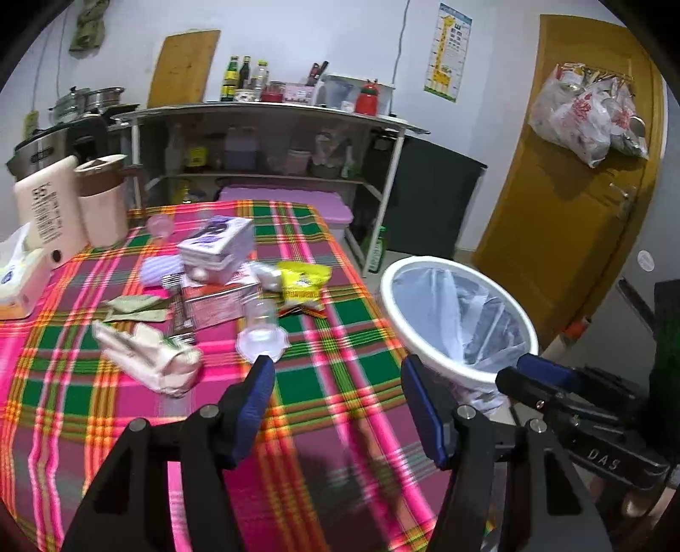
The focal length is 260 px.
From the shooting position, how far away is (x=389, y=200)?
1.315m

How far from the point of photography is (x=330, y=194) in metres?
1.163

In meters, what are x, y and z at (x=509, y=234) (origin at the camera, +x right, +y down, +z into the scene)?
(1.044, -0.344, 1.293)

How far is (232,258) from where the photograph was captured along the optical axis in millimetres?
229

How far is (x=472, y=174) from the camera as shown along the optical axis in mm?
1243

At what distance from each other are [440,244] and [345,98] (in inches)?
39.87

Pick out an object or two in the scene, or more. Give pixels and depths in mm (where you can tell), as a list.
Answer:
- crumpled white bag (149,357): 143 mm
- beige jug (102,200)
- yellow snack packet (303,283): 254 mm
- clear plastic cup (260,336)
- white bin (457,327): 431 mm
- pink storage box (295,195): 1072 mm

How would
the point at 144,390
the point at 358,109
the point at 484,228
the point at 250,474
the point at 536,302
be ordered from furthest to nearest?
1. the point at 484,228
2. the point at 536,302
3. the point at 358,109
4. the point at 144,390
5. the point at 250,474

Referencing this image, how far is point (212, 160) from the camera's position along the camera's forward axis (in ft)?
3.338

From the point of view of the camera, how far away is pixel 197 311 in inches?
8.29

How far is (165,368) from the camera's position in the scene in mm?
147

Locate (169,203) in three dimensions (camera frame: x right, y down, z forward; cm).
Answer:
(-86.8, -46.3, 111.8)

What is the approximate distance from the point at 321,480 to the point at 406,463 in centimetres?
6.4

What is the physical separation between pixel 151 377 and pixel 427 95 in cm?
162.6

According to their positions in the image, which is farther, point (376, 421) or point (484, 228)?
point (484, 228)

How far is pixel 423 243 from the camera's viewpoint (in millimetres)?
1488

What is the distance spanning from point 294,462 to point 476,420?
0.133 meters

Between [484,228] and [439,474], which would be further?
[484,228]
